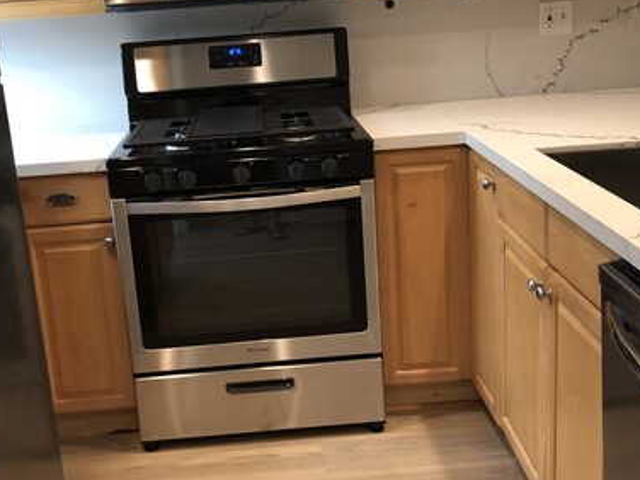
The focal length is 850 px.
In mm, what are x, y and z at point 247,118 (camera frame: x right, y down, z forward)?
(-228, -383, 2648)

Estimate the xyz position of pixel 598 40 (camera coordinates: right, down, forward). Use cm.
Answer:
(97, -70, 298)

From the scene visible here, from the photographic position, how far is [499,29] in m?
2.94

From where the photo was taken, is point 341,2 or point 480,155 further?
point 341,2

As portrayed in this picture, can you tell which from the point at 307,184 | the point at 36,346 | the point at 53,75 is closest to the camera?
the point at 36,346

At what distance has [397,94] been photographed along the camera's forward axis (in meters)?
2.96

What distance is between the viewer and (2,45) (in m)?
2.81

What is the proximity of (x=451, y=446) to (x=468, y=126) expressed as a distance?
94 centimetres

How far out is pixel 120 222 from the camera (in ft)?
7.84

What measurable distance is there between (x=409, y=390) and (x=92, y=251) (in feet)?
3.58

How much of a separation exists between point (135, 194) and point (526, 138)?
108 cm

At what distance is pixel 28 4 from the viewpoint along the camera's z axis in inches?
97.5

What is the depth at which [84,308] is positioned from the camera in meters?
2.51

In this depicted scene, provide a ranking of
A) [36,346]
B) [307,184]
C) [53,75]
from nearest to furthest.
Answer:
[36,346] → [307,184] → [53,75]

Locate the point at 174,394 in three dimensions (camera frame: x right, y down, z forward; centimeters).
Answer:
(-44, 46, 255)

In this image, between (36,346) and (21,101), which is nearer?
(36,346)

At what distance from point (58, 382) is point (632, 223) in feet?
5.93

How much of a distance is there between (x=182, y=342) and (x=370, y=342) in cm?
56

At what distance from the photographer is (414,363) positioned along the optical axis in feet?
8.71

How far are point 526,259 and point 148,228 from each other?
106 centimetres

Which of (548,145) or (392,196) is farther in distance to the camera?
(392,196)

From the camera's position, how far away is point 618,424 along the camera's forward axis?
145 cm

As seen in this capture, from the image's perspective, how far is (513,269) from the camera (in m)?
2.14
